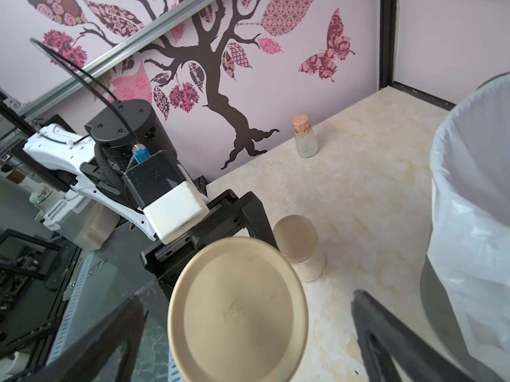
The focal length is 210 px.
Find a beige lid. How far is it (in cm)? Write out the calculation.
Location: (237, 311)
Edge pixels: (169, 309), (306, 309)
Span in pixels = 306 − 169 = 137 px
Actual span ≈ 8.0 cm
Depth = focal length × actual span ÷ span in pixels = 210 × 8.0 ÷ 137 = 12.3 cm
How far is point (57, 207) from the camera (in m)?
0.713
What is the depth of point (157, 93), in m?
0.620
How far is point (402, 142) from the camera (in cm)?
55.6
